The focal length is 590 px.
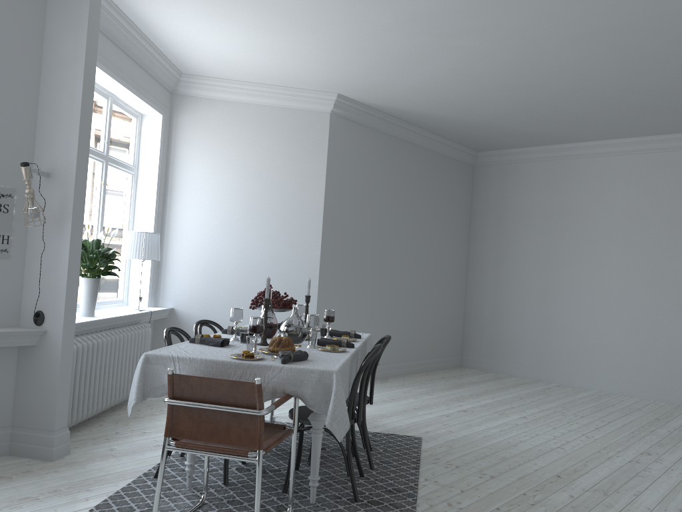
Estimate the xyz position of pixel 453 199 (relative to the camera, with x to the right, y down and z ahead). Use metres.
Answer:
(1.70, -0.85, 8.91)

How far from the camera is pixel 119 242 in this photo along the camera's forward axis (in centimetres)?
603

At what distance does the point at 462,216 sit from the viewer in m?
9.12

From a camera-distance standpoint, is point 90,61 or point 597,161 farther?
point 597,161

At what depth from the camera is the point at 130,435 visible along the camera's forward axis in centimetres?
447

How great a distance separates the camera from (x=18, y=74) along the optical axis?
12.6 ft

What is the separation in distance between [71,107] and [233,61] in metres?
2.28

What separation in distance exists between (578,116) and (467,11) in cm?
309

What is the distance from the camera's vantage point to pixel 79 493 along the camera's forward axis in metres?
3.33

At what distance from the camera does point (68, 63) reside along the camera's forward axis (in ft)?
12.8

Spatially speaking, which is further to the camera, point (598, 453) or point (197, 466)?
point (598, 453)

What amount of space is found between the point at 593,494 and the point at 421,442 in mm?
1371

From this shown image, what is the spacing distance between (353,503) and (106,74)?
3921 mm

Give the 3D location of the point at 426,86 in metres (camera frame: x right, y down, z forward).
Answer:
(0.90, -1.78, 6.20)

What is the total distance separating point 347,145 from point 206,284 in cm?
232

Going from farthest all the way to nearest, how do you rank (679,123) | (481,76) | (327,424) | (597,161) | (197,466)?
(597,161), (679,123), (481,76), (197,466), (327,424)

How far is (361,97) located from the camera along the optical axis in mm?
6750

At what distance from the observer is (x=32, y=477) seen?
352cm

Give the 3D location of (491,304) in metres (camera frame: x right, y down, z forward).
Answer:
(2.29, 0.73, 8.98)

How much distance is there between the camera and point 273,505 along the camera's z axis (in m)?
3.33

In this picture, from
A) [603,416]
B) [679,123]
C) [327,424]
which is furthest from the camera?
[679,123]

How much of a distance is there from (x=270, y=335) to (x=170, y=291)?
2645mm

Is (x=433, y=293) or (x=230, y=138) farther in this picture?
(x=433, y=293)
